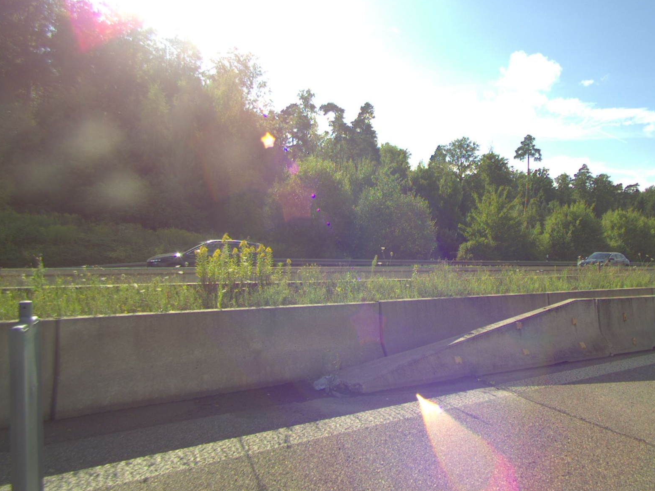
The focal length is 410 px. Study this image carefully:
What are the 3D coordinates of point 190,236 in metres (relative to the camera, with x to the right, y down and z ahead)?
(-9.64, -0.61, 29.74)

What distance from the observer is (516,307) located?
21.9 ft

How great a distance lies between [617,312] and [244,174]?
1422 inches

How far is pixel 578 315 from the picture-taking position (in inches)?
240

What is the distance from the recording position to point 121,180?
36.5m

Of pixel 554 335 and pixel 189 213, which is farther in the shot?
pixel 189 213

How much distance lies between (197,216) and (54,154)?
14.6 meters

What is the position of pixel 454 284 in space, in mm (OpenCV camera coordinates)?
(1951, 573, 6258)

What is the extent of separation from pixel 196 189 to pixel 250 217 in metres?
6.10

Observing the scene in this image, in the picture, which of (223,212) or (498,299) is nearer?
(498,299)

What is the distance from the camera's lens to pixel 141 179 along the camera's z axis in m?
35.0

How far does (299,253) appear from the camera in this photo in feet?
93.8

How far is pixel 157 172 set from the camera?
138ft

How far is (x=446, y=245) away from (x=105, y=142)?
38.4 meters

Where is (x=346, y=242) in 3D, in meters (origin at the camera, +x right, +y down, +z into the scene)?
(1.36, -0.22, 29.51)

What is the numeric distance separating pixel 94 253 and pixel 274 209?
417 inches

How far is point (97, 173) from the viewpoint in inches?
1393

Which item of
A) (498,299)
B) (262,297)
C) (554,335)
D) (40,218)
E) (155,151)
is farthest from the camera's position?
(155,151)

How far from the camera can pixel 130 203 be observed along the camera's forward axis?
33249 mm

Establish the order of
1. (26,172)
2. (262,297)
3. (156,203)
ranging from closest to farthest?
(262,297) → (156,203) → (26,172)

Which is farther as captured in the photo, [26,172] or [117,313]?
[26,172]

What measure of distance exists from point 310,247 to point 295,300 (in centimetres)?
2348

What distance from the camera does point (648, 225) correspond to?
4928 centimetres
